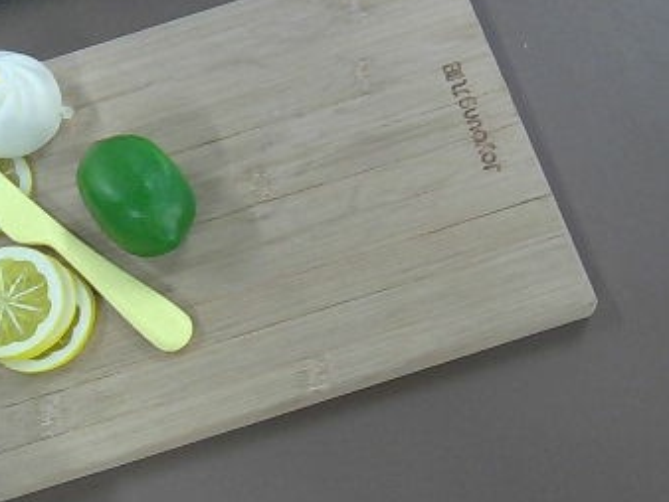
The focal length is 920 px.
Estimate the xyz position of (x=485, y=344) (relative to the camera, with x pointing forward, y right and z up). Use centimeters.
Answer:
(45.3, 7.4, -4.6)

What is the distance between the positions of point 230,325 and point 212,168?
3.47 inches

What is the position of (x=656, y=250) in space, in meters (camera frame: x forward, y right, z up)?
(0.476, 0.164, 0.000)

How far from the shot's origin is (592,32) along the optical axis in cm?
52.8

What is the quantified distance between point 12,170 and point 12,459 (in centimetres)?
15.5

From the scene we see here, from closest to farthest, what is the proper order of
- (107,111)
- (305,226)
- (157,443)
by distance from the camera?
(157,443) → (305,226) → (107,111)

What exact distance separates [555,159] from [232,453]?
0.754 feet

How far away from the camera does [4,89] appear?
18.58 inches

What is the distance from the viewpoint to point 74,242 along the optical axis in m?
0.468

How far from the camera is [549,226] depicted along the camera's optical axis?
468mm

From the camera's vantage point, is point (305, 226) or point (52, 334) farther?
point (305, 226)

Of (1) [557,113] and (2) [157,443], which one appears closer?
(2) [157,443]

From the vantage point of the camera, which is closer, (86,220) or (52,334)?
(52,334)

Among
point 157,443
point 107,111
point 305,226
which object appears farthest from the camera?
point 107,111

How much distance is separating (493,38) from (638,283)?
0.528ft

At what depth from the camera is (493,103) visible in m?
0.498

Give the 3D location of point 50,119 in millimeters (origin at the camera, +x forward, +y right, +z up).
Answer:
(489, -150, 69)

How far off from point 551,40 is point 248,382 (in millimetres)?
257

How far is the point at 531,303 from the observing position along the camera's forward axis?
17.86 inches

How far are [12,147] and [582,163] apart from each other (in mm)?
300

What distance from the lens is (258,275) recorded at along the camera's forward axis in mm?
466

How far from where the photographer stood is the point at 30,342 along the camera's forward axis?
0.439 meters

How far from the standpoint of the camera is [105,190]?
0.443 m
